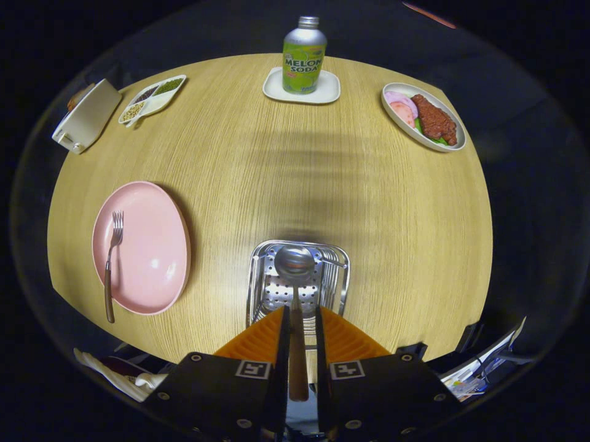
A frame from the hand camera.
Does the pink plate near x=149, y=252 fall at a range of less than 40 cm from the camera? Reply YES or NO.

YES

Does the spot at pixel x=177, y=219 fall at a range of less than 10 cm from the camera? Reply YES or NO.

NO

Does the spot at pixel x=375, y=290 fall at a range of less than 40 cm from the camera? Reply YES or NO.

YES

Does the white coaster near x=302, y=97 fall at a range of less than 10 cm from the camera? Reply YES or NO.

NO

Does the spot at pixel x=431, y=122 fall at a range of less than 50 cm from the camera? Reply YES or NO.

YES

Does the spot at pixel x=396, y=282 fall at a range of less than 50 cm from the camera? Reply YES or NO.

YES

